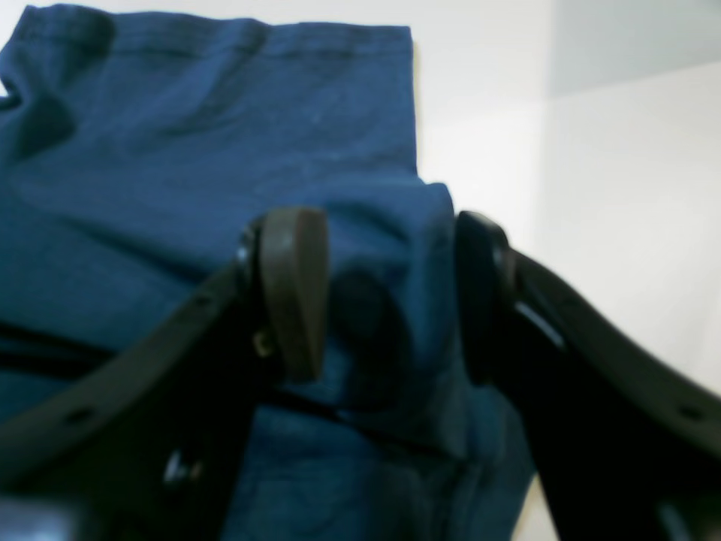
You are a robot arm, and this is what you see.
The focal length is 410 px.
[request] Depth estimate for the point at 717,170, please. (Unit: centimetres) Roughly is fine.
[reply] 20 centimetres
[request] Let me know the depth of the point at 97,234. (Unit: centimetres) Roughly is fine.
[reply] 15 centimetres
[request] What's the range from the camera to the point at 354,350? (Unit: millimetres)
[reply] 141 millimetres
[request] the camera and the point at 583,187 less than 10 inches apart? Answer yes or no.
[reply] Yes
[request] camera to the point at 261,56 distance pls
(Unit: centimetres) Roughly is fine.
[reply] 19 centimetres
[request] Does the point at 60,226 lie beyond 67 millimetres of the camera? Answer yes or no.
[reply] Yes
